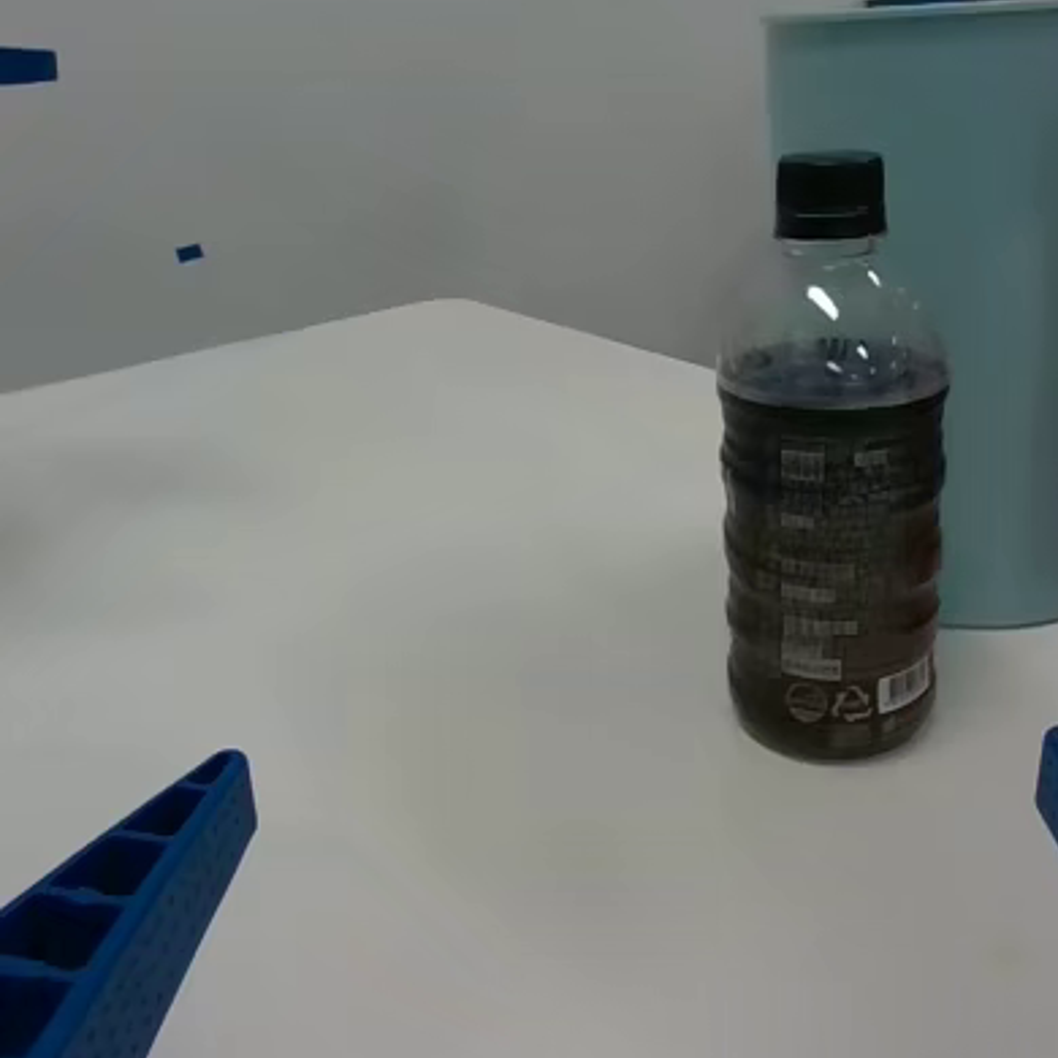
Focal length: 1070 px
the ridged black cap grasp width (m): 0.03
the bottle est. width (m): 0.06
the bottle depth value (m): 0.30
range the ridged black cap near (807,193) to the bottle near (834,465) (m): 0.07
